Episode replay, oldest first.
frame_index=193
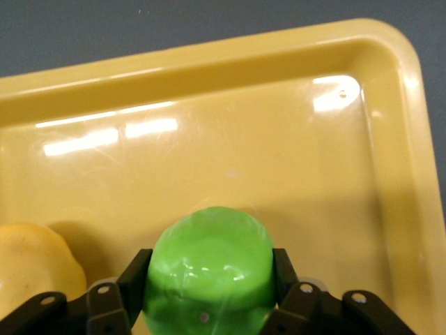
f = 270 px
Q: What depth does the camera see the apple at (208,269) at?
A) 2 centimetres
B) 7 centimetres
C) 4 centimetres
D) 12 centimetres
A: D)
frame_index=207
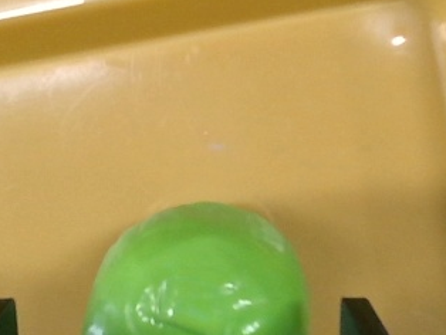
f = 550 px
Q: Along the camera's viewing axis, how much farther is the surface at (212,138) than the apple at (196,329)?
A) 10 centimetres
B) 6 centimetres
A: B)
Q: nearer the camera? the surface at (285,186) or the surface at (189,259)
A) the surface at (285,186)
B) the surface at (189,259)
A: B)
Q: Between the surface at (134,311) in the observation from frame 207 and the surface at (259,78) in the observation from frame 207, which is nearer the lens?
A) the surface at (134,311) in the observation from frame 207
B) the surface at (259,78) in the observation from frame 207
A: A)
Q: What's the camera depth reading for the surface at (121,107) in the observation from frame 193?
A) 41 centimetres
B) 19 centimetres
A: B)
